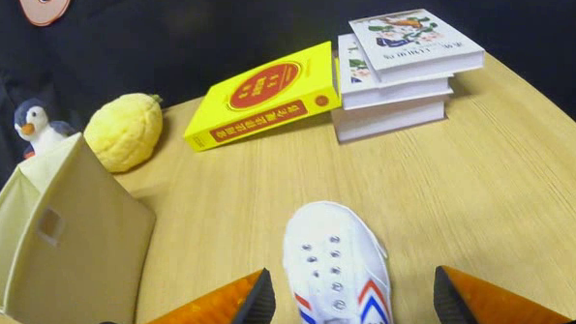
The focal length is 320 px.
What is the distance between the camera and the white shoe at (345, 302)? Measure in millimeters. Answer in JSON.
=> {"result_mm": 200}
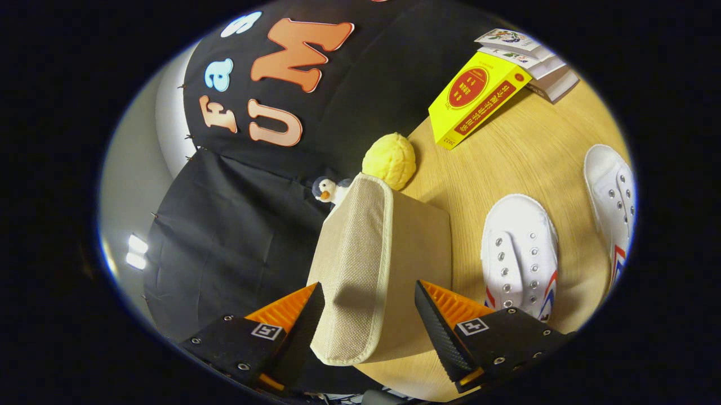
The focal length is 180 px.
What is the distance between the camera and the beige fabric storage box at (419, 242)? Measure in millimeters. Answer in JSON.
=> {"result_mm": 216}
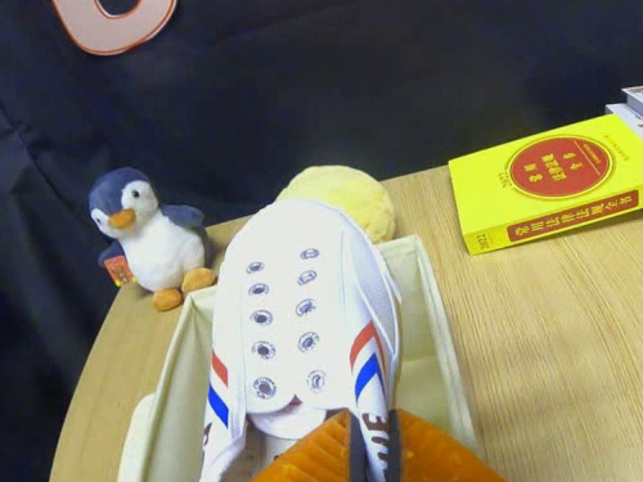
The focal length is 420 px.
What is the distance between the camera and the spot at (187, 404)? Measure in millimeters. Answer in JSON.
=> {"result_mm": 270}
